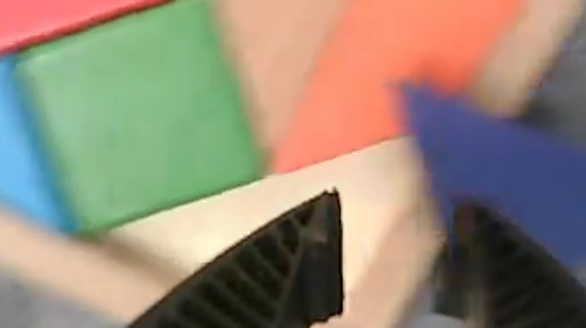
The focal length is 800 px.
Side to side, the width of the green square is about 1.5 inches.
The green square at 134,96 lies at a distance from the dark blue triangle at 579,199 of about 3.3 inches.
